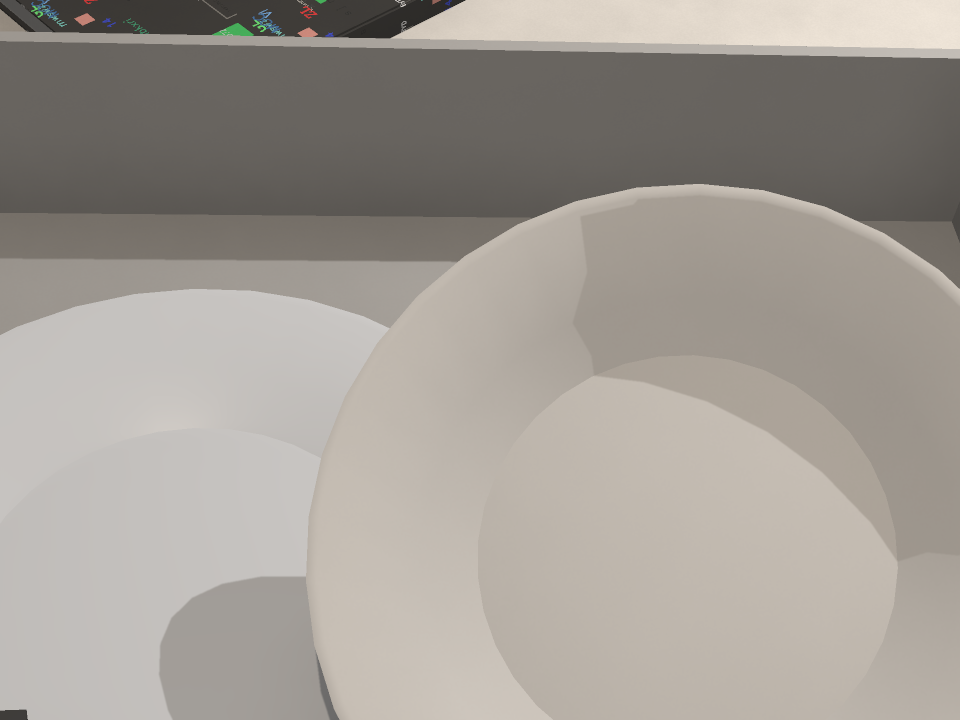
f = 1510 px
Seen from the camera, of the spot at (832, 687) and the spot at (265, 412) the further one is the spot at (265, 412).
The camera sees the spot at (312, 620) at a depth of 0.374 m.
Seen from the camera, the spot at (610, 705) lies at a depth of 0.375 m.
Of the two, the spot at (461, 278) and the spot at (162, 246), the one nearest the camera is the spot at (461, 278).
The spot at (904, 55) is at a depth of 0.490 m.
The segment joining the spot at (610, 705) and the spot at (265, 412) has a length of 0.146 m.
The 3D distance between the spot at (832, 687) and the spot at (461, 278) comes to 0.139 m.
